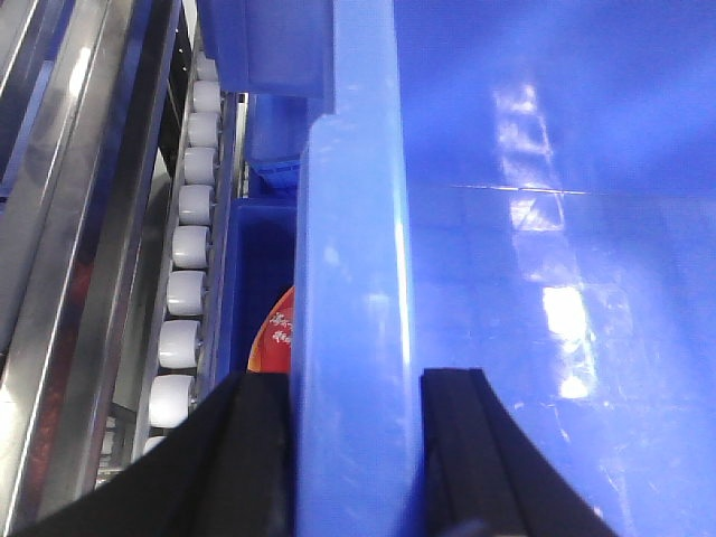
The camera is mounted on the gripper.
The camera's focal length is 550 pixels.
Which is closest to the camera between the point at (439, 444) and the point at (418, 239)?
A: the point at (439, 444)
B: the point at (418, 239)
A
Which is closest to the camera between the bin at (558, 224) and the point at (283, 510)?
A: the bin at (558, 224)
B: the point at (283, 510)
B
Which is closest to the camera between the point at (233, 411) and the point at (34, 441)?
A: the point at (34, 441)
B: the point at (233, 411)
B
Which is closest to the camera between the point at (614, 227) and the point at (442, 95)?
A: the point at (442, 95)
B: the point at (614, 227)
A
